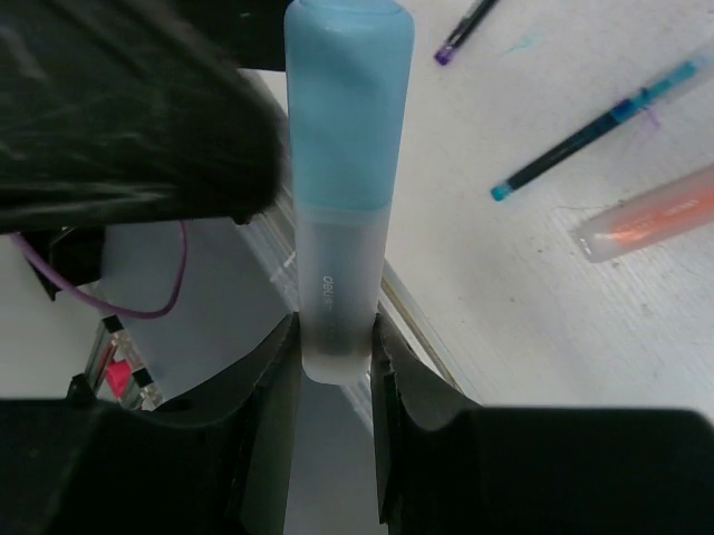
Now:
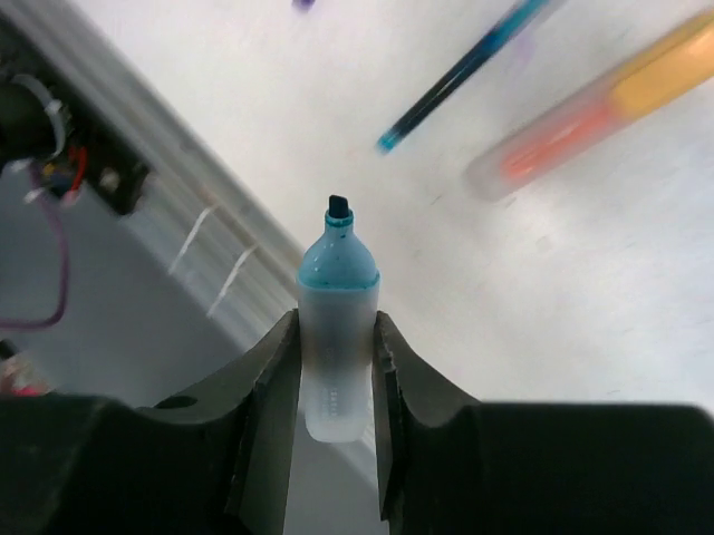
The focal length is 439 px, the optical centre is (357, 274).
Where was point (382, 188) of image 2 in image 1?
[487, 234]
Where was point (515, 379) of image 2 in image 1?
hidden
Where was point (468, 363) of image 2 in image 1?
hidden
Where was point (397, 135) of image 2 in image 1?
[511, 186]
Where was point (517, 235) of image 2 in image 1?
[618, 297]
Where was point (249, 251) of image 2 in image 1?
hidden
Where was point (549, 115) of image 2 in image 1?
[669, 187]
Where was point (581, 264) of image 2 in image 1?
[684, 336]
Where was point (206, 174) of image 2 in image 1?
hidden
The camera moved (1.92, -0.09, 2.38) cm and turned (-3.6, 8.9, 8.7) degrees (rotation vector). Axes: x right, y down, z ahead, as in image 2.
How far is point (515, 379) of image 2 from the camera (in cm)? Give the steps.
Same point in image 1: hidden, so can't triangulate
Depth ≈ 28.4 cm
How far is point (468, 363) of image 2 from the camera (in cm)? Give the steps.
Same point in image 1: hidden, so can't triangulate
Depth ≈ 29.7 cm
